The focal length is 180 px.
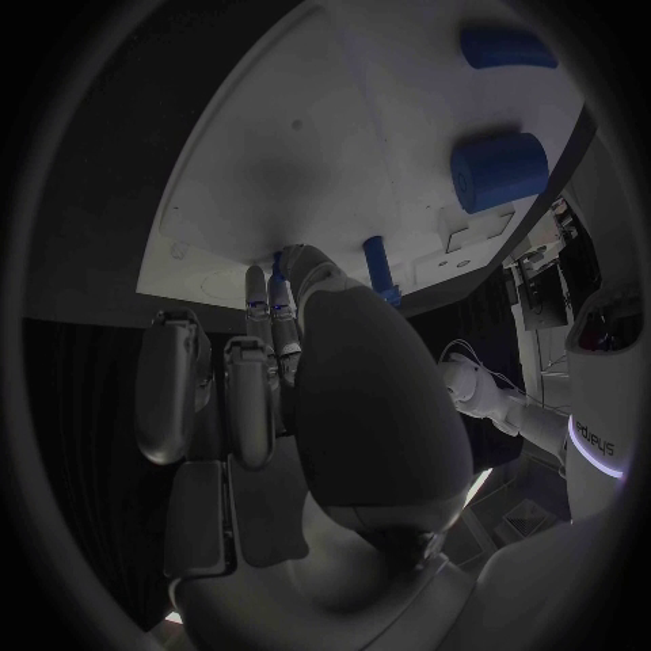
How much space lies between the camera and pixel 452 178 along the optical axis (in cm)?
8.5

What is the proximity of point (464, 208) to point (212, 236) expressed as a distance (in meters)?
0.152

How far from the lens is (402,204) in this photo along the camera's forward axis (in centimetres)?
11.5

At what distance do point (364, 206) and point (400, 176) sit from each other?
1.15 inches

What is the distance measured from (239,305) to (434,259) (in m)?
0.262

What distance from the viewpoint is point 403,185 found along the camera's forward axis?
0.098 meters

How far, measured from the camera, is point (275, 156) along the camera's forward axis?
61mm

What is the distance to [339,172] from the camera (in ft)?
0.246

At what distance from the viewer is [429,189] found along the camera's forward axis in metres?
0.102

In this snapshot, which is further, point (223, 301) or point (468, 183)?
point (223, 301)

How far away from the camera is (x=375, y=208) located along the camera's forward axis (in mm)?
101

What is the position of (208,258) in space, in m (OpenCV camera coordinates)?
(-0.091, -0.043, 0.126)

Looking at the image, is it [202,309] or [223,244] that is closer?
[223,244]

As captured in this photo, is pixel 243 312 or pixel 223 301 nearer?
pixel 223 301

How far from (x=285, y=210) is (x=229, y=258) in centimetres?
5.2

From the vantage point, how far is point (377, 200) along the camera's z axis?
9.5 cm

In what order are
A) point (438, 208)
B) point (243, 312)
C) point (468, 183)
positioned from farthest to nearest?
point (243, 312) > point (438, 208) > point (468, 183)

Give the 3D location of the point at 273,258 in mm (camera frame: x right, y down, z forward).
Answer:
(-37, -41, 134)

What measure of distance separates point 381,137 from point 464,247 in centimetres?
18.0

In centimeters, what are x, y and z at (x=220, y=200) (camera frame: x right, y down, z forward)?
(-4.8, -4.8, 7.1)

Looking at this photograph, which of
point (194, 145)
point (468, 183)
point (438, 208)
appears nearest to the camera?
point (194, 145)

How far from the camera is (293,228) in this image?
10.5 centimetres

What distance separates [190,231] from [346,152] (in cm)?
8.6
